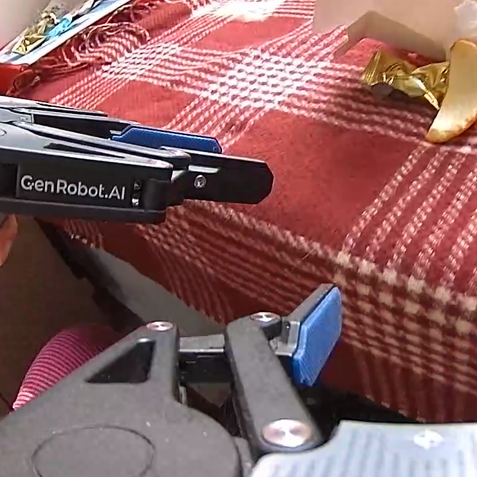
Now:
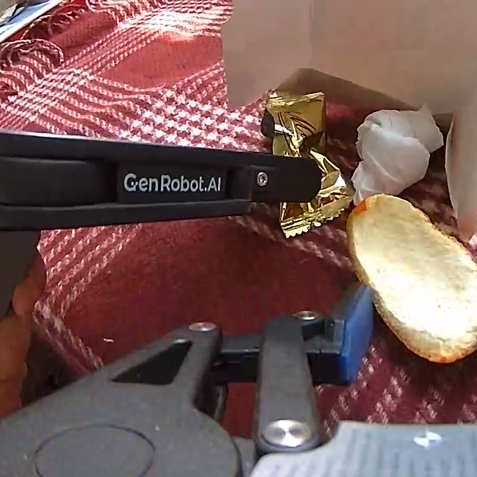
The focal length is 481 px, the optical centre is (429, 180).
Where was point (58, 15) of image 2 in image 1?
[137, 5]
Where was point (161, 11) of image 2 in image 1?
[230, 1]
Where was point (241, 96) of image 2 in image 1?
[324, 40]
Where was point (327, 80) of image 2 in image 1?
[384, 28]
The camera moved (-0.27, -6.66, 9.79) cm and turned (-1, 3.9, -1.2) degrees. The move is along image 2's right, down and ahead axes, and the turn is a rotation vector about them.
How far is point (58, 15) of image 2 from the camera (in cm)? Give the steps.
Same point in image 1: (137, 5)
Lens distortion: too large to triangulate
Depth by eye ≈ 39.3 cm
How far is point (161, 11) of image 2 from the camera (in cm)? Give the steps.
Same point in image 1: (230, 1)
Lens distortion: too large to triangulate
Depth by eye ≈ 44.1 cm
